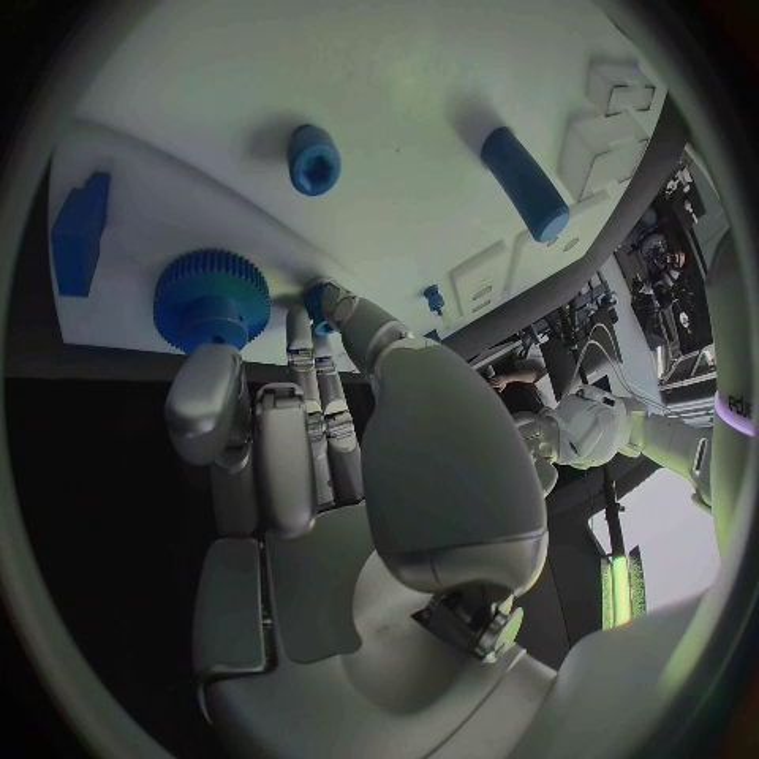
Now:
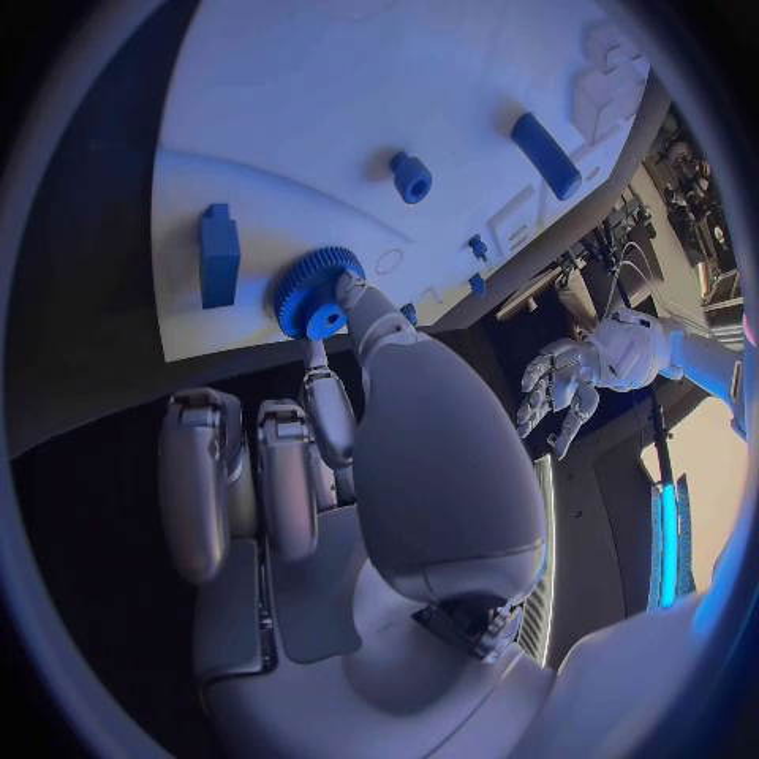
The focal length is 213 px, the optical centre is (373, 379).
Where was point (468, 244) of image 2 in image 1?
[424, 293]
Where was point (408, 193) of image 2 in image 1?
[299, 174]
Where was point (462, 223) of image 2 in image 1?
[414, 263]
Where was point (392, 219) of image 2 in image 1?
[309, 229]
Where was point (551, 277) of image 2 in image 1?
[511, 349]
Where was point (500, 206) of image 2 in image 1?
[464, 255]
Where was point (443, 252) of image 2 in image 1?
[390, 295]
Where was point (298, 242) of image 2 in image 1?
[188, 237]
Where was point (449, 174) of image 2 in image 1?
[393, 184]
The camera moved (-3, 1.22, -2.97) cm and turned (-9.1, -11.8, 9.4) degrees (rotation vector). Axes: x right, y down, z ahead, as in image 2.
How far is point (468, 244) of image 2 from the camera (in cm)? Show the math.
In image 1: (424, 293)
Lens distortion: too large to triangulate
Estimated depth ≈ 18.3 cm
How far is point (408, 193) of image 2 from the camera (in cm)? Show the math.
In image 1: (299, 174)
Lens distortion: too large to triangulate
Estimated depth ≈ 6.8 cm
